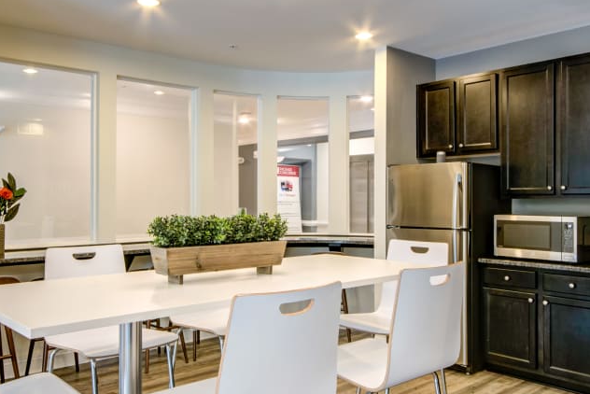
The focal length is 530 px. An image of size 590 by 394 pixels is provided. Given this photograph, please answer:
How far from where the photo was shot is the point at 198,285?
72.9 inches

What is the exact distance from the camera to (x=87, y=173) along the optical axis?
4.27 m

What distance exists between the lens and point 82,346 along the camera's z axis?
2293 mm

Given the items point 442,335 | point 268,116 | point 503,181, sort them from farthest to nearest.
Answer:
point 268,116 → point 503,181 → point 442,335

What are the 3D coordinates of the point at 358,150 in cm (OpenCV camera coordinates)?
(66, -49, 564)

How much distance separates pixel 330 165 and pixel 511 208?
175 centimetres

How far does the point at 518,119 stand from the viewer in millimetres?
4055

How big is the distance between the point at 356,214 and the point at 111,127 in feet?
8.34

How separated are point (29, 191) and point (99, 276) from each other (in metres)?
2.26

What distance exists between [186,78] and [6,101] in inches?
60.7

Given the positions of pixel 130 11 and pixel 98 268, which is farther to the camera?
pixel 130 11

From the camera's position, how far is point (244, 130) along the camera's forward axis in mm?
5347

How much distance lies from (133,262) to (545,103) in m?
3.30

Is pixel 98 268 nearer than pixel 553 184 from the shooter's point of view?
Yes

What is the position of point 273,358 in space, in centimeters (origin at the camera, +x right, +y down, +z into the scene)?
(-6, 42, 140)

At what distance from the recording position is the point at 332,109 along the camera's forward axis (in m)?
5.44

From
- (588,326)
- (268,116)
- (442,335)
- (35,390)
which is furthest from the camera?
(268,116)

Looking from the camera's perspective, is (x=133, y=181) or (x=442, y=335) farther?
(x=133, y=181)

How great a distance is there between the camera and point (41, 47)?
396 centimetres

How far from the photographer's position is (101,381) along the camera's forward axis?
3.68 metres

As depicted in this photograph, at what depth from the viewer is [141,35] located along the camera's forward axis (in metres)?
4.05

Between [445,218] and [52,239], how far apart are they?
3.00m

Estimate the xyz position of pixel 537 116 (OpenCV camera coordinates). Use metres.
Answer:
(1.75, -0.59, 3.95)
